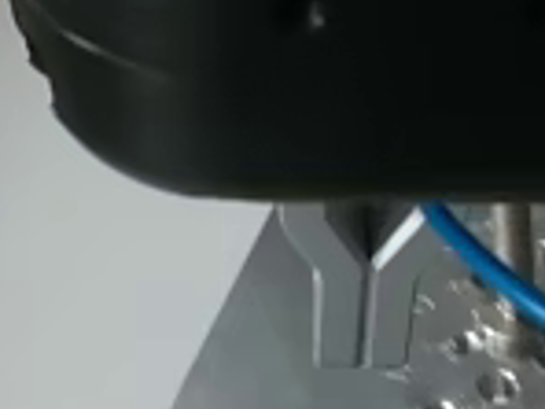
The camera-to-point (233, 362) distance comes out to 26.4 centimeters.
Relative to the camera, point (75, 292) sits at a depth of 113.4 centimeters.
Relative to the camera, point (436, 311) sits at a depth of 26.1 centimeters.
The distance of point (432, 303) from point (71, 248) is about 95.7 centimeters.
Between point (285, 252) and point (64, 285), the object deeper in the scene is point (64, 285).
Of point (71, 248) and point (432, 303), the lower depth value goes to point (432, 303).
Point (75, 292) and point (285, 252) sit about 87.5 centimeters from each other.
